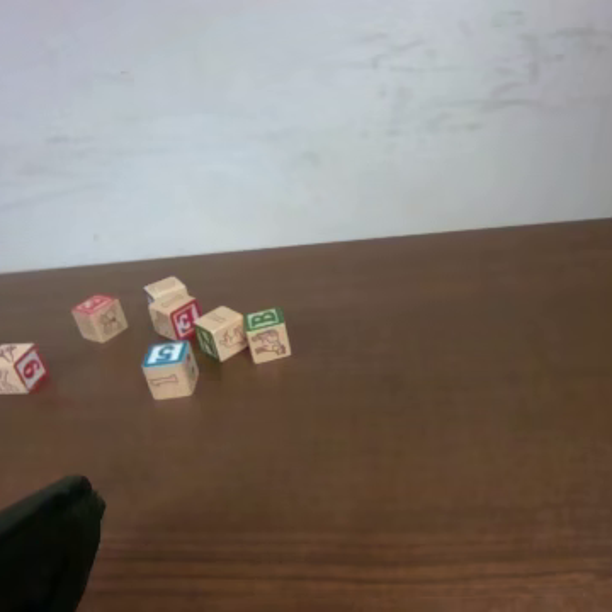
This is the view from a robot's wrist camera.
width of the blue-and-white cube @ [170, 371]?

35 mm

